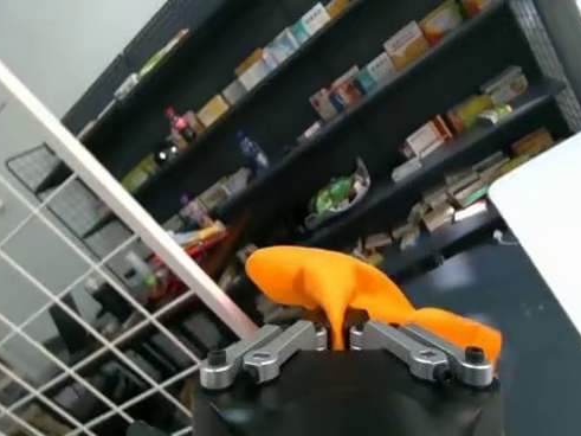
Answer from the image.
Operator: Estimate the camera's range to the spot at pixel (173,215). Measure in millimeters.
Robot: 2203 mm
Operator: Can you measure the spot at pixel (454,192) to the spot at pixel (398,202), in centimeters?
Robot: 27.9 cm
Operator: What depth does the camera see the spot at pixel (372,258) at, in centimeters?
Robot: 194.9 cm
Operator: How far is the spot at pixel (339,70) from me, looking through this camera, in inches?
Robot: 67.3 in
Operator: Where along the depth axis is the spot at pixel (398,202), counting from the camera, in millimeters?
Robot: 1893 mm
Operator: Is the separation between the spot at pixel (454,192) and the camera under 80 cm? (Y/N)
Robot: N
